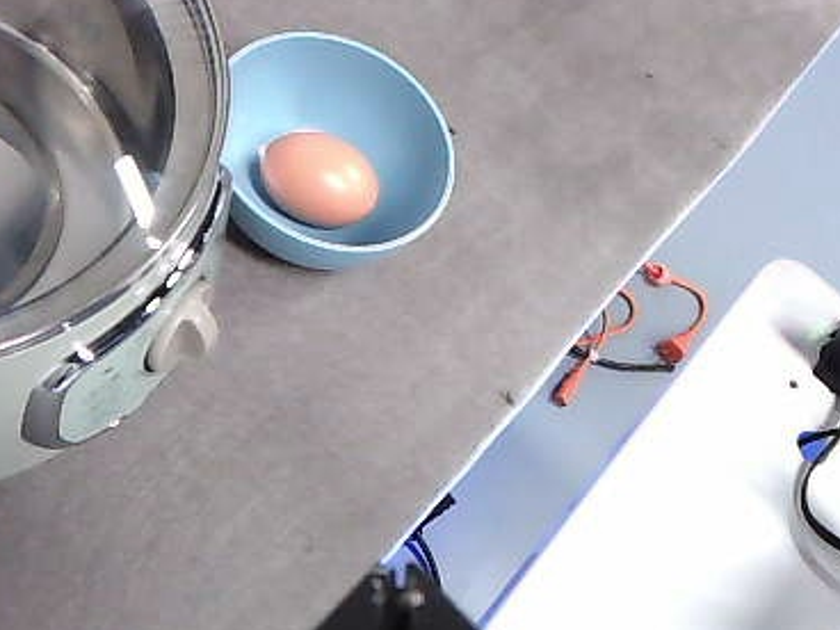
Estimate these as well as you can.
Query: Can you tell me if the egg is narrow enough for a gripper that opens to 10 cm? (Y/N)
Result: Y.
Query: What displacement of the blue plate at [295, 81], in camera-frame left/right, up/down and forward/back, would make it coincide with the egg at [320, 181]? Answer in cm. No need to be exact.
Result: 1 cm to the right, then 5 cm down, then 2 cm back.
